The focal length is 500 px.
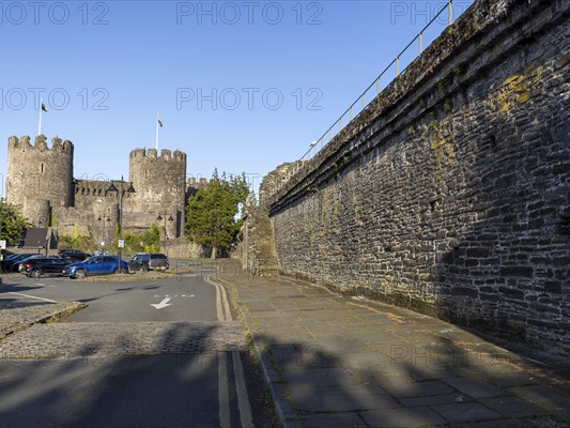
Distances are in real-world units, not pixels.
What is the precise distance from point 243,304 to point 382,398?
956cm

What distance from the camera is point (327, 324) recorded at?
1003cm

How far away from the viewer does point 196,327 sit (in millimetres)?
10518

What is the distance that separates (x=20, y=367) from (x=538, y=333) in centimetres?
725

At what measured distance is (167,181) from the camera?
79.6 m

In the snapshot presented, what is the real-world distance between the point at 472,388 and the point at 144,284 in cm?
2186

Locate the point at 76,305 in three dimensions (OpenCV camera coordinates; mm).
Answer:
(-5918, 2595, 14269)

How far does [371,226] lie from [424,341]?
6723mm

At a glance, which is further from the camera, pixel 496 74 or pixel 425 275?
pixel 425 275

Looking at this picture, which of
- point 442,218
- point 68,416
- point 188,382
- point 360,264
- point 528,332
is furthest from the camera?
point 360,264

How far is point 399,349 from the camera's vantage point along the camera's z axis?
748cm

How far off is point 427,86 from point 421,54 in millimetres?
756

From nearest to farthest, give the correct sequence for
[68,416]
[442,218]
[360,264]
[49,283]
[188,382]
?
[68,416] < [188,382] < [442,218] < [360,264] < [49,283]

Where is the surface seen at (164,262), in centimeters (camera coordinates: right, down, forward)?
(-958, 386, 3990)

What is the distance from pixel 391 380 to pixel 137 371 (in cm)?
338

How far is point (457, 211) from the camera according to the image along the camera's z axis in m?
9.67

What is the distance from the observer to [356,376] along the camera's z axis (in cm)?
603

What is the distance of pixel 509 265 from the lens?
800 cm

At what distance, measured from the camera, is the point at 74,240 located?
238 feet

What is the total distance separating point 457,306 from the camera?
9532 mm

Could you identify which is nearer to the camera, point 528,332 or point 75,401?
point 75,401

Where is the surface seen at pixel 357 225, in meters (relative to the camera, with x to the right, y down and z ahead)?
(2.27, 0.35, 15.74)
